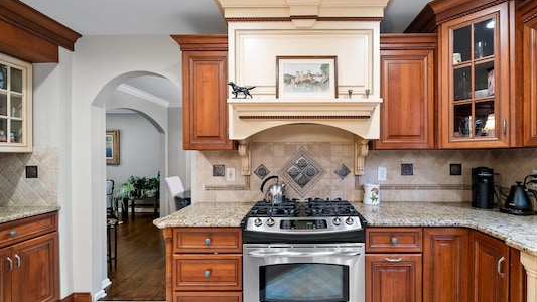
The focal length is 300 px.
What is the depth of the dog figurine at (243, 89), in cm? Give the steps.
Edge pixels: (227, 83), (254, 88)
Actual size: about 19.7 cm
Apparent size = sqrt((254 - 227)^2 + (88 - 83)^2) = 27 px
Distance = focal length * actual size / apparent size = 300 * 19.7 / 27 = 218.9 cm
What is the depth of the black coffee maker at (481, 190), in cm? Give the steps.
Edge pixels: (482, 166), (482, 209)
Actual size: about 32.9 cm
Apparent size = 209 - 166 = 43 px
Distance = focal length * actual size / apparent size = 300 * 32.9 / 43 = 229.5 cm
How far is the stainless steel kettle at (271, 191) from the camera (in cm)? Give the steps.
Edge pixels: (273, 175), (273, 204)
Actual size: about 24.0 cm
Apparent size = 204 - 175 = 29 px
Distance = focal length * actual size / apparent size = 300 * 24.0 / 29 = 248.3 cm
